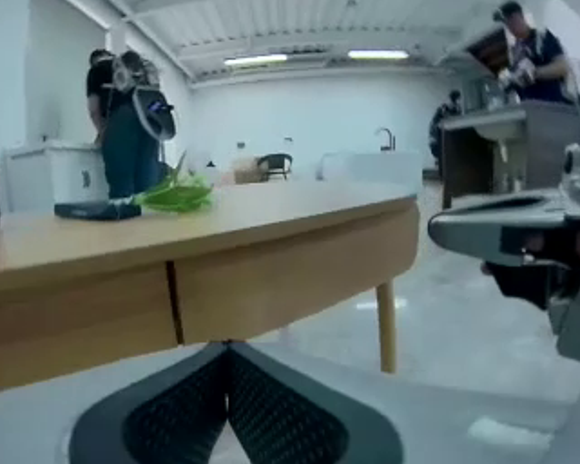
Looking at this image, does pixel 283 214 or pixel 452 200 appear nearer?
pixel 283 214

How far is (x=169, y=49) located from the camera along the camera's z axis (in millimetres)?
3867

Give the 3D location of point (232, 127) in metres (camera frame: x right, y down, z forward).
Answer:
(-1.127, -2.150, 5.282)

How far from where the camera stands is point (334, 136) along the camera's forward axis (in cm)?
543.2

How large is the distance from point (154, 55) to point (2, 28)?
3218 mm

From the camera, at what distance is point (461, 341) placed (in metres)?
0.744

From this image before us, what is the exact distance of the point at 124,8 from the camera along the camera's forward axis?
2344 mm

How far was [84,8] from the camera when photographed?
6.204 ft

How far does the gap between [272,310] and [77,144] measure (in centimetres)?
199.9

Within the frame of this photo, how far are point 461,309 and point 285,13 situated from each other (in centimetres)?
459.8

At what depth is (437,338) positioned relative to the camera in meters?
0.775

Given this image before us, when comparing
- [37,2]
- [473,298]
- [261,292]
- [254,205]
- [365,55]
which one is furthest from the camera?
[365,55]

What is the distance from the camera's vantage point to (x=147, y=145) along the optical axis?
1774 millimetres

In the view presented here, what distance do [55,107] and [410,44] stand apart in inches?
226.22

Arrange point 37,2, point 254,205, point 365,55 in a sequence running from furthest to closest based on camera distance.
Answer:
point 365,55, point 37,2, point 254,205

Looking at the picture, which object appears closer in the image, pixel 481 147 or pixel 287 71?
pixel 481 147

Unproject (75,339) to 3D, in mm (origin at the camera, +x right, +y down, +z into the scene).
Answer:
(-175, 97, 180)

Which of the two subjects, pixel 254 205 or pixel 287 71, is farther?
pixel 287 71

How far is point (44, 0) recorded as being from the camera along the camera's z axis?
1358 mm

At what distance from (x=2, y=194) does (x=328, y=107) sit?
542.0 centimetres

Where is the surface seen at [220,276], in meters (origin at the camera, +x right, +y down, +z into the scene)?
(-0.061, 0.040, 0.237)

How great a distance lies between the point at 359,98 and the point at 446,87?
2.042 meters

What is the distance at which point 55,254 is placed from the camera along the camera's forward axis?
164mm
